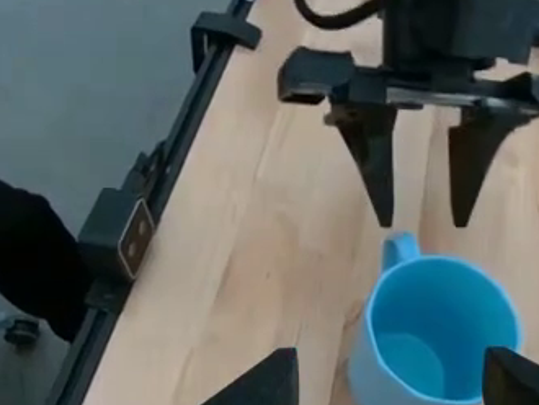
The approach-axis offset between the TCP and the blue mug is 219 millimetres.
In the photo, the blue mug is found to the right of the gripper.
